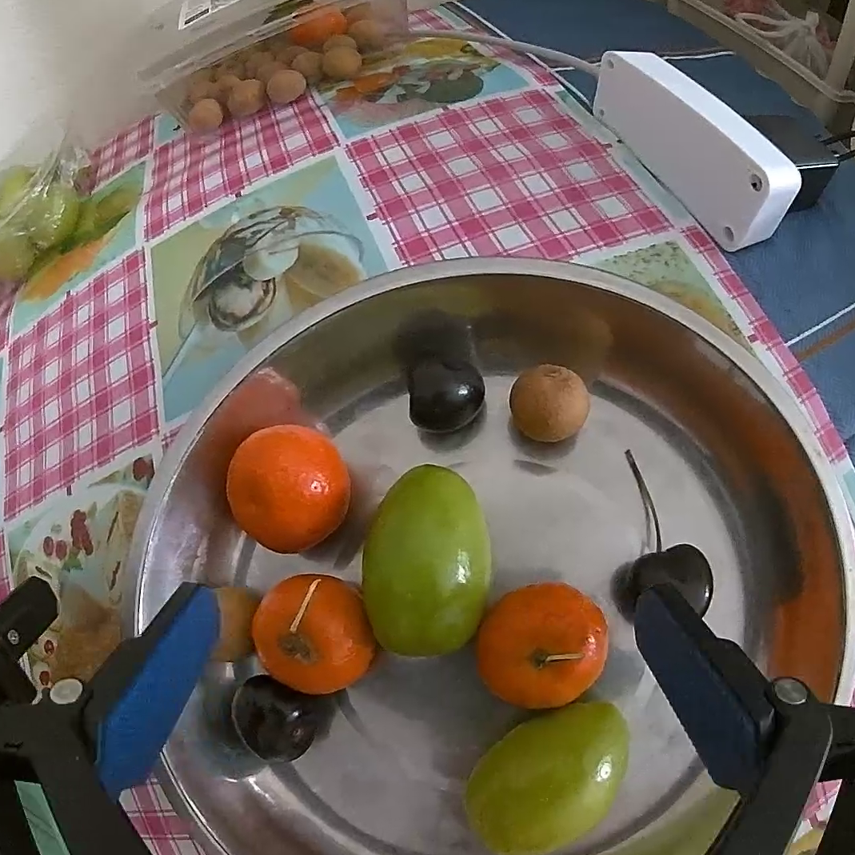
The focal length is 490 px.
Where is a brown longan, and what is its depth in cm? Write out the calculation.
Location: (549, 402)
Edge pixels: (550, 364), (550, 447)
Size in pixels = 447 - 364 = 83 px
True size: about 2.6 cm
Distance from the camera = focal length * true size / size in pixels = 490 * 2.6 / 83 = 15.3 cm
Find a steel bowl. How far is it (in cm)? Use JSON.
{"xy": [819, 537], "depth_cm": 11.2}
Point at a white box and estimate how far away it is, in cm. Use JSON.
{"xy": [695, 137], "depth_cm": 15.7}
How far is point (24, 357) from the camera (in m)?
0.222
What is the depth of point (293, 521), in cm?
13.8
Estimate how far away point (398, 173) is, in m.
0.213
